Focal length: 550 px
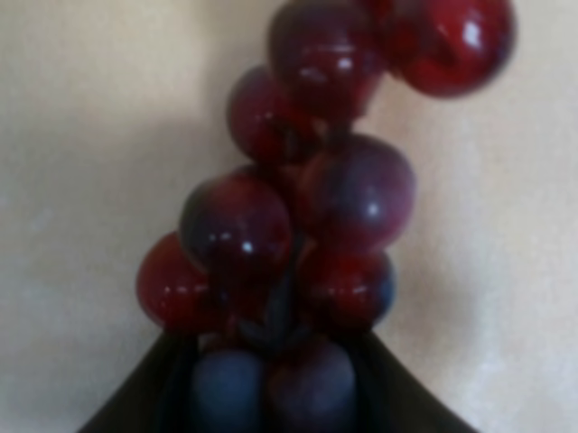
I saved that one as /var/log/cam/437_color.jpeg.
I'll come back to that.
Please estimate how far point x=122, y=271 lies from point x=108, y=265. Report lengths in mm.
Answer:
Approximately 3 mm.
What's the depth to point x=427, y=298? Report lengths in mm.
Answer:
Approximately 125 mm.
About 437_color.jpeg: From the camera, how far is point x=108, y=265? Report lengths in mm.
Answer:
Approximately 118 mm.
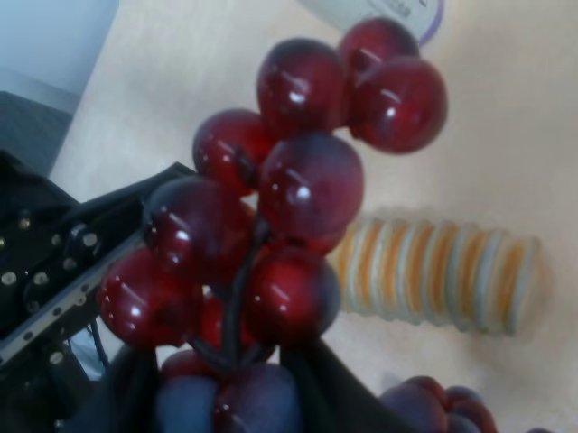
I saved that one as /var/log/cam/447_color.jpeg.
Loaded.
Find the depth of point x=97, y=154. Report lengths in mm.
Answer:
Approximately 492 mm.
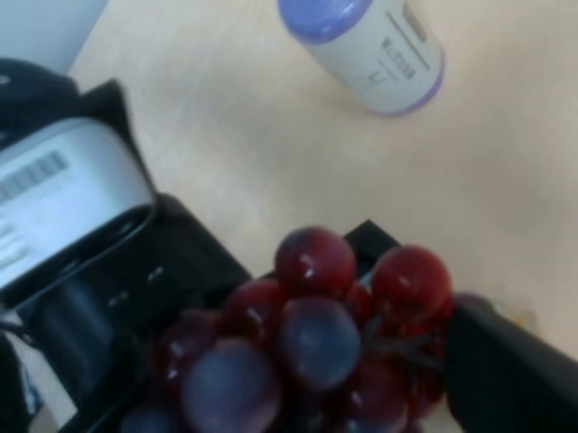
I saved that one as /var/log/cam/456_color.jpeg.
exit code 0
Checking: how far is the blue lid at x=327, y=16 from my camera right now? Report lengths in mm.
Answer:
Approximately 213 mm.
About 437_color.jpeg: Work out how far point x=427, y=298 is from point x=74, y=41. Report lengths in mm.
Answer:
Approximately 91 mm.
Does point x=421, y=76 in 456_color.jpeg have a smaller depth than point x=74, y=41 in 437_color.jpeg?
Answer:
No.
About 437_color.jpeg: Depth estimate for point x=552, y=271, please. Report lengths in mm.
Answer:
Approximately 123 mm.
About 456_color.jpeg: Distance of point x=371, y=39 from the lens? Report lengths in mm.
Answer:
Approximately 226 mm.
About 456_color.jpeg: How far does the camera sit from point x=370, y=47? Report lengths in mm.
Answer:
Approximately 230 mm.
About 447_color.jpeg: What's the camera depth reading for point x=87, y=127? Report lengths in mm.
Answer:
Approximately 506 mm.
